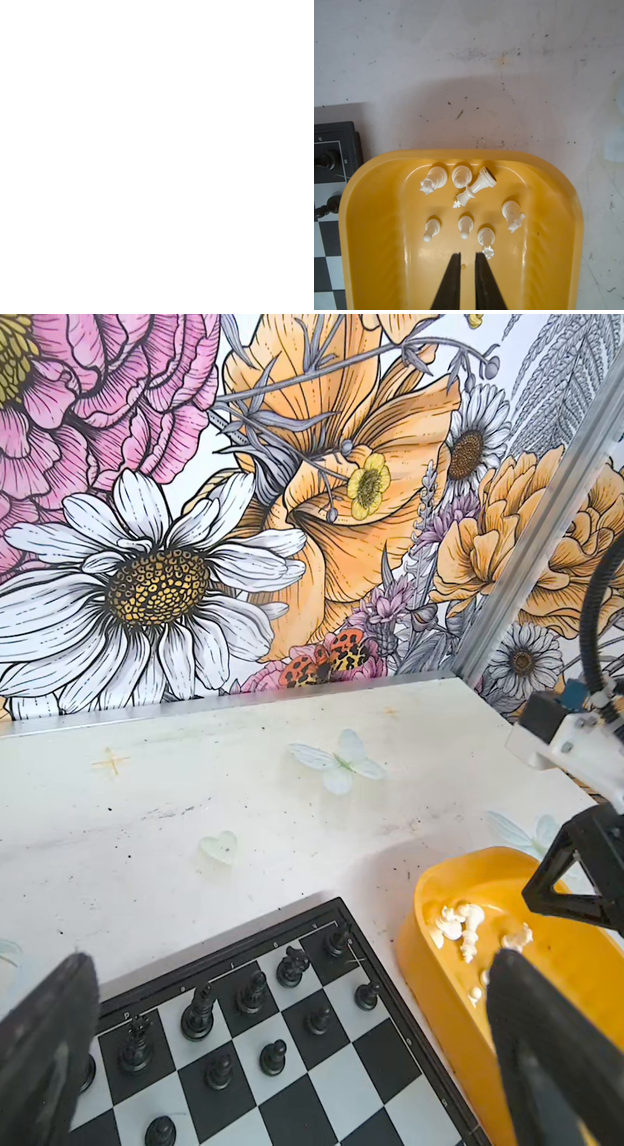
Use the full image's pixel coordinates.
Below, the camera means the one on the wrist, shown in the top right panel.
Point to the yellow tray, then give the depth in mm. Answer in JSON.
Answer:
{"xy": [374, 215], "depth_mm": 143}

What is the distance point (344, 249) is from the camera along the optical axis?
117 mm

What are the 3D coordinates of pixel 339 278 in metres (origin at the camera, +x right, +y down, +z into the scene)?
(-0.134, 0.119, 0.171)

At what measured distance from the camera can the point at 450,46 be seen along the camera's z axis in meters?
0.165

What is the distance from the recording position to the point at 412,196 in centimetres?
17.4

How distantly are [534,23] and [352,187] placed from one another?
0.193 metres

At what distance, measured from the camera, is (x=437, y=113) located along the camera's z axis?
17.1 centimetres

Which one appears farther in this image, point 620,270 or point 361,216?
point 620,270

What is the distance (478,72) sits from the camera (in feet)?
0.544

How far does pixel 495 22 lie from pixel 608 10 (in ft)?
0.315

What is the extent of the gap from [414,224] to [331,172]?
3.57 inches

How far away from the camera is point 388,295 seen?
0.163 m

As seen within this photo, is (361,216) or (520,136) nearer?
(361,216)

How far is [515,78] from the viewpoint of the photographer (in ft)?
0.541

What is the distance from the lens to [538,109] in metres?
0.166

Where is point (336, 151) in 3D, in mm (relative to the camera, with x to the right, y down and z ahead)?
(-121, -3, 157)

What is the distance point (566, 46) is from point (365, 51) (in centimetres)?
18.6
